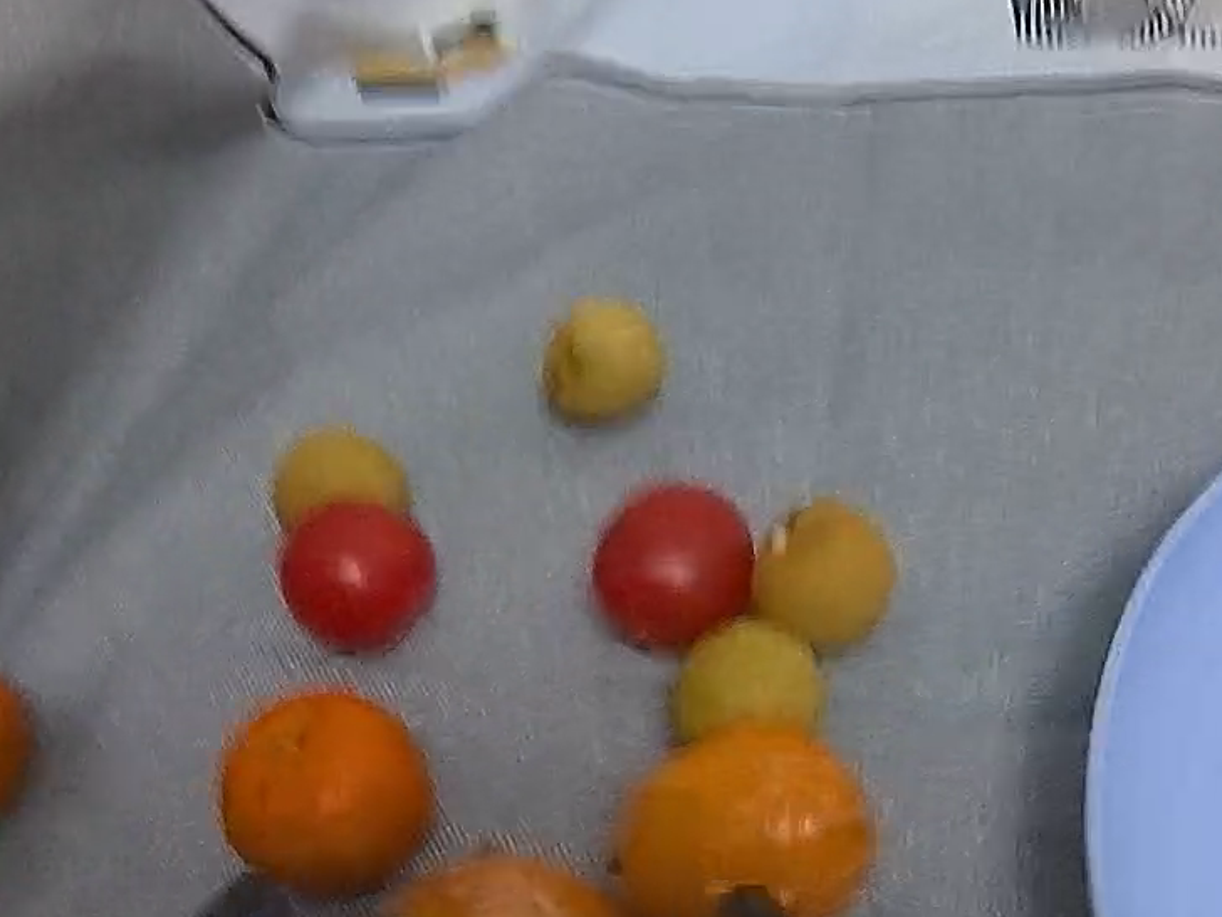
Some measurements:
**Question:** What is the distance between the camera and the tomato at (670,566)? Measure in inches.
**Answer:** Approximately 9.1 inches.

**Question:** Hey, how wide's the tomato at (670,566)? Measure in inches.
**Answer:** Approximately 1.2 inches.

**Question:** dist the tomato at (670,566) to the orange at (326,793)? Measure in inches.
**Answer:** Approximately 3.0 inches.

